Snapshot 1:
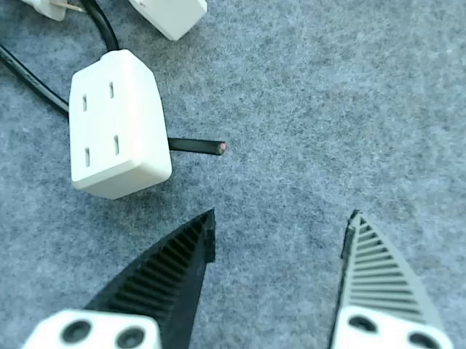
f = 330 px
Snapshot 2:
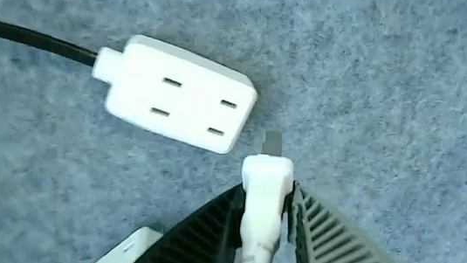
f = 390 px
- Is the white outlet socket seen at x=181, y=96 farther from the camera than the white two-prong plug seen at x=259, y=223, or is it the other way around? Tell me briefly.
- Probably the white outlet socket.
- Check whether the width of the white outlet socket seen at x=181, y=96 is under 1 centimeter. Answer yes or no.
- no
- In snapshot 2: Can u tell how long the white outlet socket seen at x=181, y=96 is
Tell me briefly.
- Looks like 5.6 centimeters.
